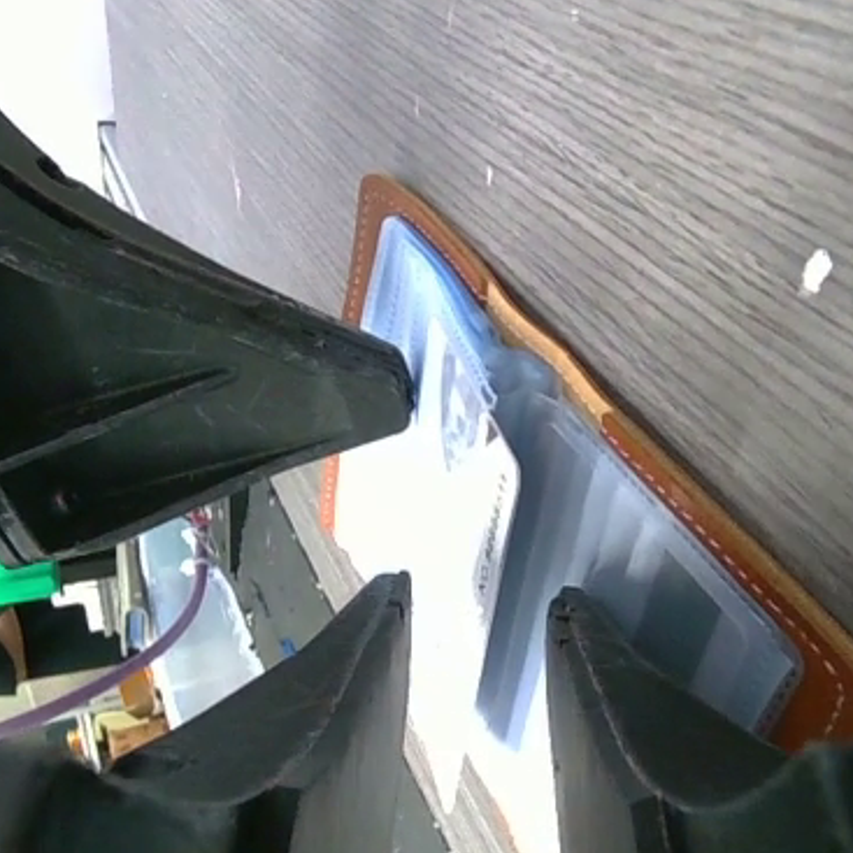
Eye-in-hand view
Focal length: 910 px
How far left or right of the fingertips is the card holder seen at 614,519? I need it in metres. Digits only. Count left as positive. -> -0.022
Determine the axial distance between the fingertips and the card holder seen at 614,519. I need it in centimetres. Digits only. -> 0.6
